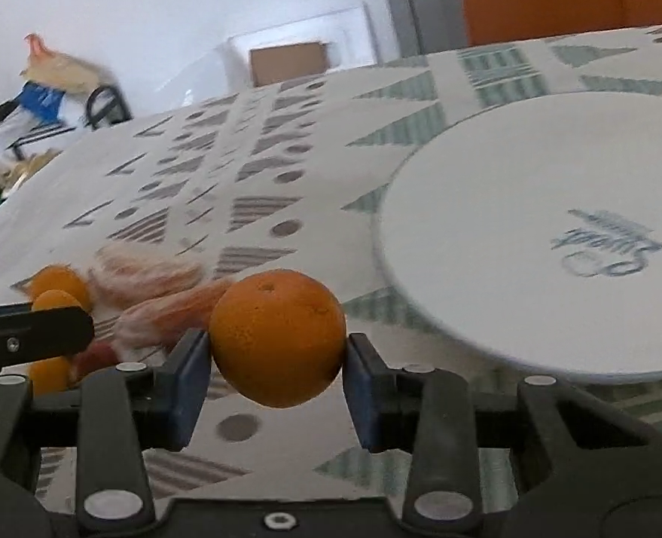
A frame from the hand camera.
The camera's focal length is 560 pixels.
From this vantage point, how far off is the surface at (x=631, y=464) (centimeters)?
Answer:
6.3 cm
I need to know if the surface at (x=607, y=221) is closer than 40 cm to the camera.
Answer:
Yes
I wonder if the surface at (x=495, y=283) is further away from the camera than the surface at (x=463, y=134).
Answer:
No
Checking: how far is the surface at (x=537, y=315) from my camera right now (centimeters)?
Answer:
22.0 cm
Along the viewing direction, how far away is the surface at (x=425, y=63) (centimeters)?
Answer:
48.3 cm
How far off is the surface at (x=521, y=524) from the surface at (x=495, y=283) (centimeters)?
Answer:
19.3 cm
